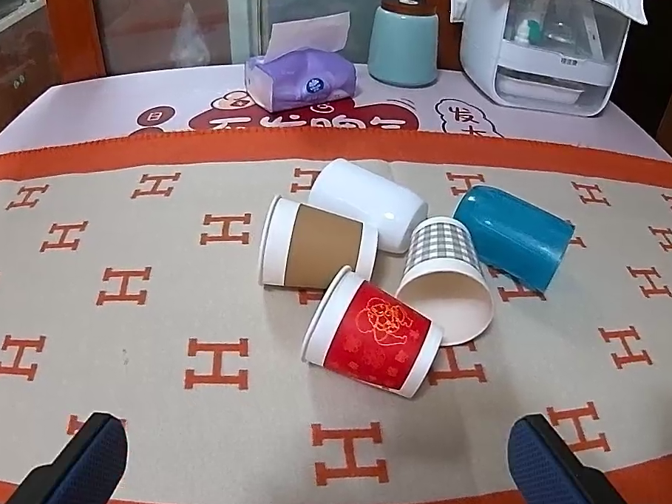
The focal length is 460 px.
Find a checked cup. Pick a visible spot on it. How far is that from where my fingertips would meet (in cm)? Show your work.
Where the fingertips would meet: at (310, 408), depth ≈ 13.1 cm
Checked cup: at (448, 273), depth ≈ 29.9 cm
Forward = object depth - fingertip depth = 29.9 - 13.1 = 16.8 cm
Right of the fingertips ≈ 9.2 cm
Down from the fingertips ≈ -4.6 cm
Total distance = √(forward² + right² + down²) = √(16.8² + 9.2² + (-4.6)²) = 19.7 cm
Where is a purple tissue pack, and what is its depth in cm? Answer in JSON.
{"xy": [300, 81], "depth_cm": 57.9}
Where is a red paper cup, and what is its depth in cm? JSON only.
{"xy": [374, 340], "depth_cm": 27.7}
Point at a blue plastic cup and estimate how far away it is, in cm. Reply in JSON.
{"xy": [514, 236], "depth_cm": 35.9}
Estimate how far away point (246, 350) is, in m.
0.335
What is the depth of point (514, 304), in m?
0.368
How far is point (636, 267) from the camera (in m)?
0.405
